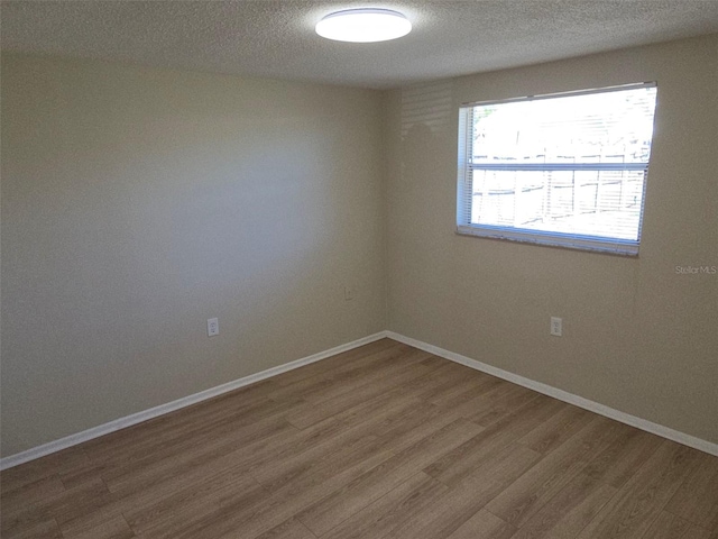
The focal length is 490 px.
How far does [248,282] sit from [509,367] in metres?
1.99

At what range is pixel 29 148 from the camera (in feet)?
8.39

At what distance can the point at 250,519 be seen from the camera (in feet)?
7.39

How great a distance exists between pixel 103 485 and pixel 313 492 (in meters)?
1.08

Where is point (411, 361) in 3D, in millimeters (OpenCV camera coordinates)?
(421, 739, 3988)

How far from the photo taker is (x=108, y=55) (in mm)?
2602

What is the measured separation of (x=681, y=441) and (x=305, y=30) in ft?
9.58

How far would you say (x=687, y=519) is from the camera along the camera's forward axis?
2193 millimetres

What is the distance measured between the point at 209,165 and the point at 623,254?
2.60 m

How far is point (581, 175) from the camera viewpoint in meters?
3.03

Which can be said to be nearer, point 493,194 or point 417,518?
point 417,518

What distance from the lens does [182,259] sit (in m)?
3.18

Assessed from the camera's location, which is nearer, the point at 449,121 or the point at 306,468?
the point at 306,468

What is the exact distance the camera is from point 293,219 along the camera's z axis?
370cm

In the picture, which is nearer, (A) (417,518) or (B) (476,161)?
(A) (417,518)

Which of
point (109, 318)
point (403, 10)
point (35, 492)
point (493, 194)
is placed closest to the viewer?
point (403, 10)

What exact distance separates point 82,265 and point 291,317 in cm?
151

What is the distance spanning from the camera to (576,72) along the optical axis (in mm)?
2926

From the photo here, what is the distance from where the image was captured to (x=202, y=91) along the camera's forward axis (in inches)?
123

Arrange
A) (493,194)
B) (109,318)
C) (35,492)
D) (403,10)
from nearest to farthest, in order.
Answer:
(403,10), (35,492), (109,318), (493,194)

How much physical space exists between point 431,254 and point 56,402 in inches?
108

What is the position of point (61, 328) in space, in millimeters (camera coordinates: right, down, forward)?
(-1678, 332, 2781)

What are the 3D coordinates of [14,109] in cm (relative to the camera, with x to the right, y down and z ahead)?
(-174, -81, 249)
